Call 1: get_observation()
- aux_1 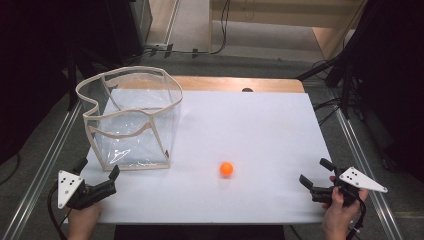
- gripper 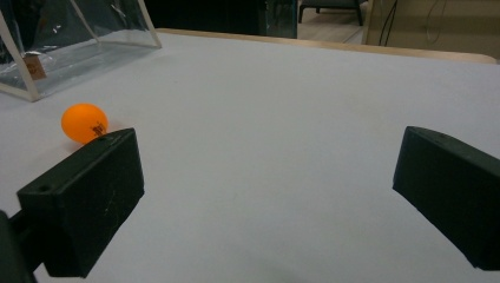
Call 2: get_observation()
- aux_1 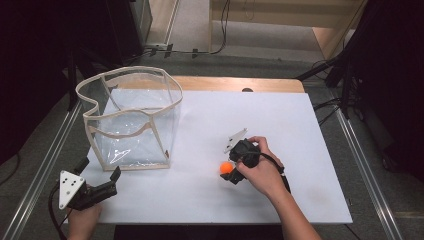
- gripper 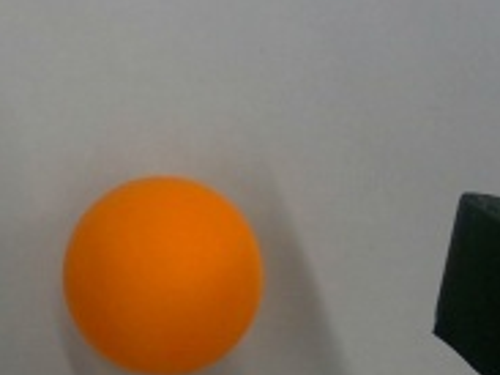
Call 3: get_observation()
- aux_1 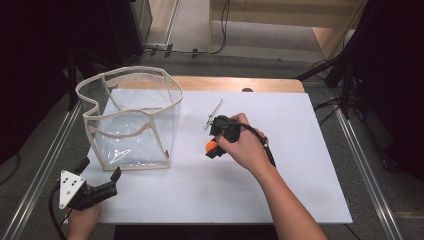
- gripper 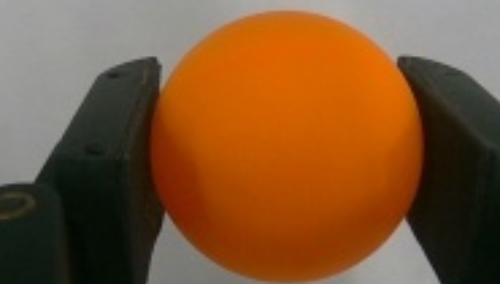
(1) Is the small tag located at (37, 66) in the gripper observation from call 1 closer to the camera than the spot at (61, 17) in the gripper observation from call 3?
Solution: No.
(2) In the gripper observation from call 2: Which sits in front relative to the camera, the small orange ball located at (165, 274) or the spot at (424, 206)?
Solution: small orange ball located at (165, 274)
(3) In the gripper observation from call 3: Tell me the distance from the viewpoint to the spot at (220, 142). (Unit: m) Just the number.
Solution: 0.088
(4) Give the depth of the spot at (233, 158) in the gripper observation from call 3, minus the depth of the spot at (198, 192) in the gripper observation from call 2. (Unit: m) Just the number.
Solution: -0.028
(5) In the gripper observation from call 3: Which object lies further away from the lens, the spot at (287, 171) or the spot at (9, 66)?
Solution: spot at (9, 66)
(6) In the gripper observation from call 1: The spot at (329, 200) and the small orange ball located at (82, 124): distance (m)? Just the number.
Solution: 0.232
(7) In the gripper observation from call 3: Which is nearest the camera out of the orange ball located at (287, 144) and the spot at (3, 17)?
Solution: orange ball located at (287, 144)
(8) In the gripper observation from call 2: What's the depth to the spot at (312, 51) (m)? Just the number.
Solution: 0.160
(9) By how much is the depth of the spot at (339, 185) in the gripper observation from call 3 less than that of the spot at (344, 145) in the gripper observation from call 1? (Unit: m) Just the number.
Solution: 0.138
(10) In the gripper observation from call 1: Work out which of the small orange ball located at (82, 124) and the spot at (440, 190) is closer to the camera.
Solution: spot at (440, 190)
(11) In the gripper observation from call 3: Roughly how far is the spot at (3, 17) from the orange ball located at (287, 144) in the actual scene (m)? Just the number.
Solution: 0.150
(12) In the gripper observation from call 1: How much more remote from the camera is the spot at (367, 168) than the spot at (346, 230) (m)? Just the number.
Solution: 0.041
